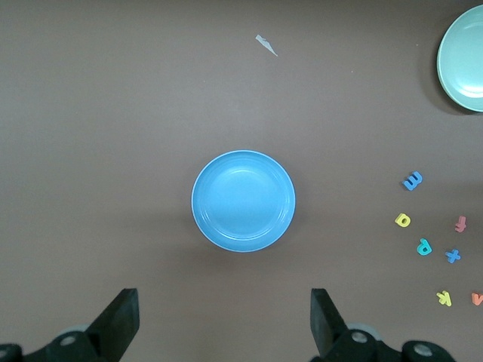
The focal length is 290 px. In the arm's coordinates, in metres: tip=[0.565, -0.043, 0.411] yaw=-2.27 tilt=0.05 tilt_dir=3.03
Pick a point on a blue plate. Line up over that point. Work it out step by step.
Blue plate: at (244, 192)
Where the gripper would land: (232, 188)
Gap right in the picture ≈ 0.023 m
Gap up in the picture ≈ -0.010 m
Picture right, in the arm's axes = (cos(yaw), sin(yaw)) = (cos(-2.27), sin(-2.27)) = (-0.644, -0.765)
Picture up, in the arm's axes = (-sin(yaw), cos(yaw)) = (0.765, -0.644)
Move = gap right × picture right + gap up × picture up = 0.023 × (-0.644, -0.765) + (-0.010) × (0.765, -0.644) = (-0.022, -0.011) m
New position = tip + move = (0.565, -0.043) + (-0.022, -0.011) = (0.543, -0.054) m
Distance to move = √((-0.022)² + (-0.011)²) = 0.025 m
Lined up to begin with (within 0.02 m)? 0.025 ≥ 0.02, so no
